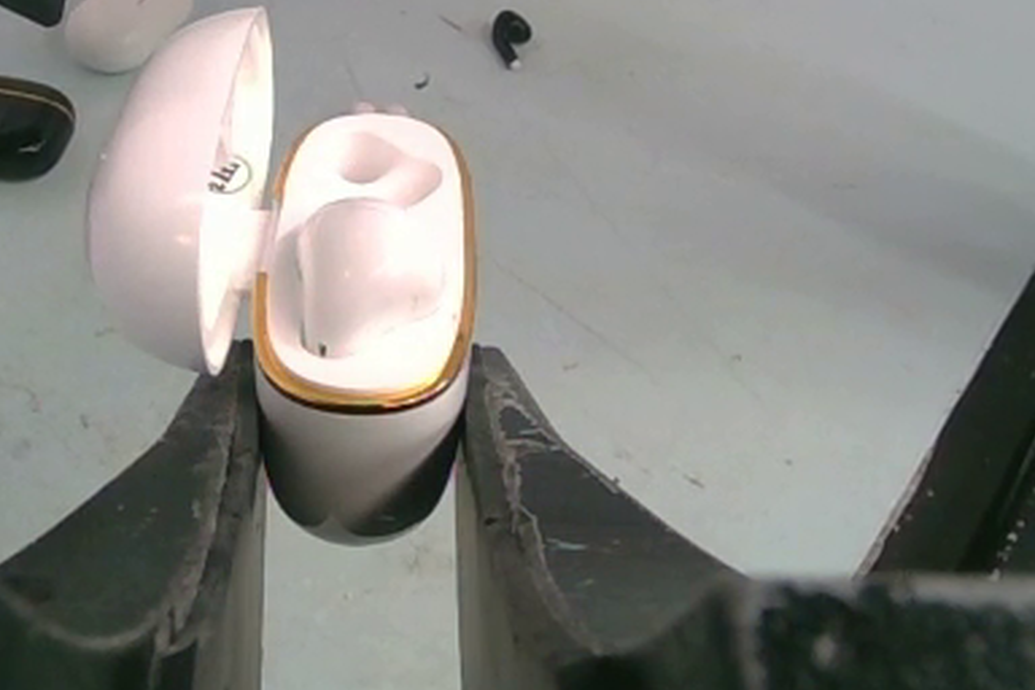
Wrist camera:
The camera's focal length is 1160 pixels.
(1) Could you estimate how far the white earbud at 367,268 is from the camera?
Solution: 11.2 centimetres.
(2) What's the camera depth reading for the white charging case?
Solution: 10.8 centimetres.
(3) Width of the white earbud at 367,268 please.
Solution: 1.4 centimetres.
